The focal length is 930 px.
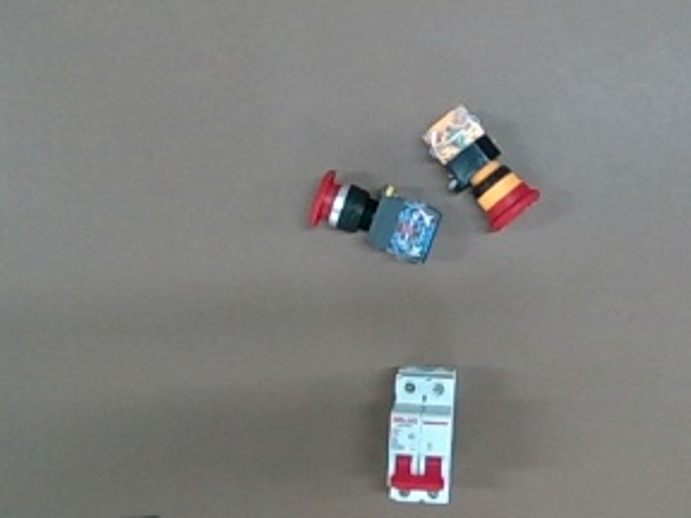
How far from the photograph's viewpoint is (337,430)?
62.1 cm

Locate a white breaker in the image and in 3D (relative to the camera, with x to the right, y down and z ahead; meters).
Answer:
(425, 435), at (0.048, 0.102, 0.546)

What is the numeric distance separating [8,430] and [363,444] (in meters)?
0.232

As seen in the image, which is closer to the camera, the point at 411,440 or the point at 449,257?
the point at 411,440

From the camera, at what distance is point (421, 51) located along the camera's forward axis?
0.590 metres

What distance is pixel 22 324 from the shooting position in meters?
0.646

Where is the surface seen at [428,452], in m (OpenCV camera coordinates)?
(0.049, 0.111, 0.546)

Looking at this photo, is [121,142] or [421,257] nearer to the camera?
[421,257]

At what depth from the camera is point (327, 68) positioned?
1.970 feet

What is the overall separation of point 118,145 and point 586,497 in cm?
38.0

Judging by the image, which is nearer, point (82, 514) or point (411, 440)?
point (411, 440)

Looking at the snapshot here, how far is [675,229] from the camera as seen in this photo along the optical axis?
57.6 cm

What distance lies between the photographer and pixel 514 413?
1.977 ft

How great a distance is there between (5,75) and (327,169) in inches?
8.51

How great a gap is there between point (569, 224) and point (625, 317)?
0.232 ft

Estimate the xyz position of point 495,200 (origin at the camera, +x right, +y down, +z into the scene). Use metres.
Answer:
(0.092, -0.036, 0.564)

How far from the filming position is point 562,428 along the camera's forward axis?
0.599 metres

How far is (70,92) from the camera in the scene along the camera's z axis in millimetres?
627
